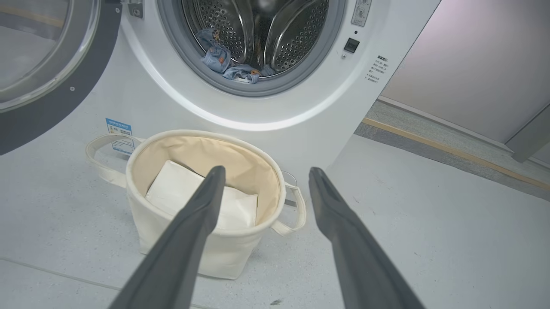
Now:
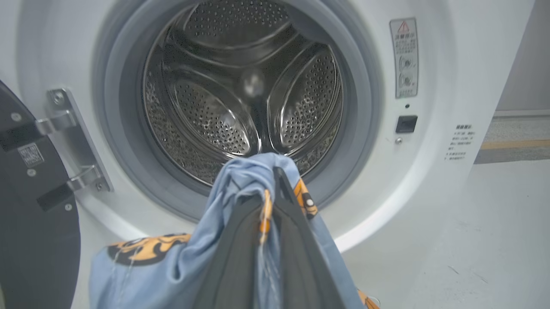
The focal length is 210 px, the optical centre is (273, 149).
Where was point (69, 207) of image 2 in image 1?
[118, 10]
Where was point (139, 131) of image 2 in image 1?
out of view
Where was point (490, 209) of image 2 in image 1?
[406, 182]
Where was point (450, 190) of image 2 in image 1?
[363, 105]
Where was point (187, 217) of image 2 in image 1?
[189, 62]
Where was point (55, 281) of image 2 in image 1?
[94, 57]
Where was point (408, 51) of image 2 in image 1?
out of view
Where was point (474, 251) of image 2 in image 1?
[378, 198]
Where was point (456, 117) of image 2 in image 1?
[380, 48]
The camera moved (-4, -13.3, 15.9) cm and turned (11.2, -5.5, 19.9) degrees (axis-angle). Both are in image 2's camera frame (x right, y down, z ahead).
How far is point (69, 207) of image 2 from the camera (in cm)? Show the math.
Match in image 1: (118, 10)
Lens distortion: too large to triangulate
Estimated depth ~ 23.9 cm
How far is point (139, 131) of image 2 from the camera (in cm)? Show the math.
Match in image 1: out of view, so can't triangulate
Estimated depth ~ 28.6 cm
